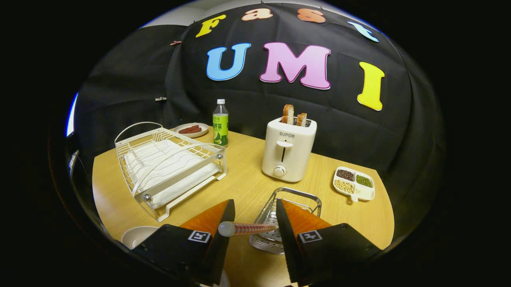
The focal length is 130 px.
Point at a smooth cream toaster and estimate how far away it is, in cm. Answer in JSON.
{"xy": [290, 138], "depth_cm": 27.9}
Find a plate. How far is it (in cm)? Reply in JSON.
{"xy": [203, 126], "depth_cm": 68.6}
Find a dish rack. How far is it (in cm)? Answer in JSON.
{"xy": [171, 164], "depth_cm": 34.1}
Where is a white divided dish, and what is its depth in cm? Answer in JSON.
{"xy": [362, 193], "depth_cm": 25.3}
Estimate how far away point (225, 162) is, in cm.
32.7
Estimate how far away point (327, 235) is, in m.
0.06
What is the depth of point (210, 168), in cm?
33.7
